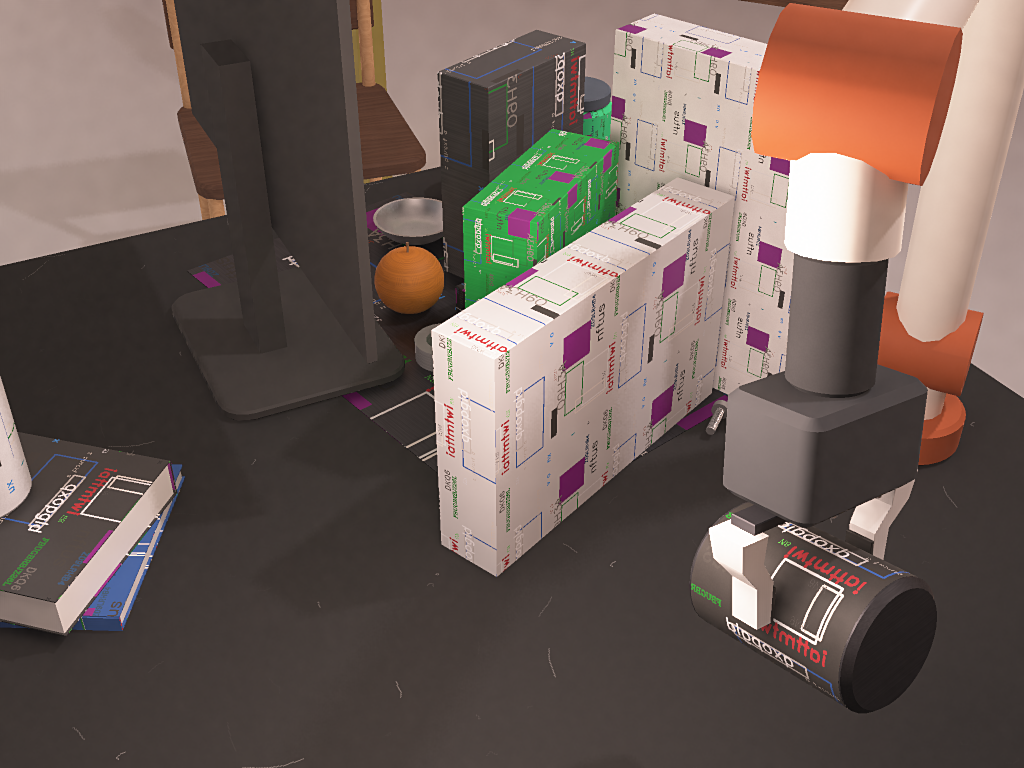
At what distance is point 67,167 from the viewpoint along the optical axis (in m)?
3.326

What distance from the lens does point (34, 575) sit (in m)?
0.812

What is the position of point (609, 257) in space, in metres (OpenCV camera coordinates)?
(0.070, -0.091, 0.868)

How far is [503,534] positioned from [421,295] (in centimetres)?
34.4

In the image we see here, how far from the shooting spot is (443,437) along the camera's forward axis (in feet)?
2.746

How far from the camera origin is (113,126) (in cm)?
355.3

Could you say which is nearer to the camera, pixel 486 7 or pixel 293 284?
pixel 293 284

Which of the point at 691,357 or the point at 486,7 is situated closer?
the point at 691,357

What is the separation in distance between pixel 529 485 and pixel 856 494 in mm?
322

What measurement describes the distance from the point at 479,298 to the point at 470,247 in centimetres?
4.3

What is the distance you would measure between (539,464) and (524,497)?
0.085ft

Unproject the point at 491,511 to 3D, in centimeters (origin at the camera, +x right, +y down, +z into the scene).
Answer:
(-1.4, 8.9, 84.0)

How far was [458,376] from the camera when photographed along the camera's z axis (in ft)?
2.607

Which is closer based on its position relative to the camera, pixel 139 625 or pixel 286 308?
pixel 139 625

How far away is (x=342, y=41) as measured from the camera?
28.77 inches

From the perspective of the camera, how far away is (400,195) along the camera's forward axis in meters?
1.373

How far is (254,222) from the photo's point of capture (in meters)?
1.020
